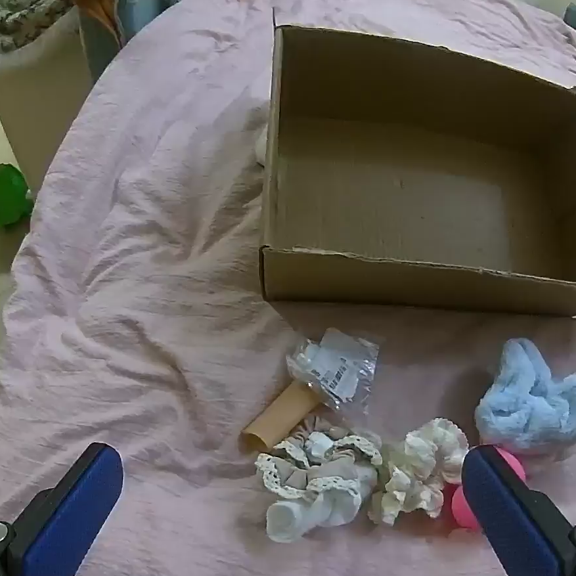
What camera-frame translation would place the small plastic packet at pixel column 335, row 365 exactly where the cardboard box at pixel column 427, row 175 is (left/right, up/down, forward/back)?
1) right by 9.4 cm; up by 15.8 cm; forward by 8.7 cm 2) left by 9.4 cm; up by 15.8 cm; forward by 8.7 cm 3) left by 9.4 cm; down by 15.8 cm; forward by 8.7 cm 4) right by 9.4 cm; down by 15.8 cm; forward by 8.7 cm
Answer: 1) right by 9.4 cm; up by 15.8 cm; forward by 8.7 cm
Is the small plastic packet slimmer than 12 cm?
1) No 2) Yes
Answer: 2) Yes
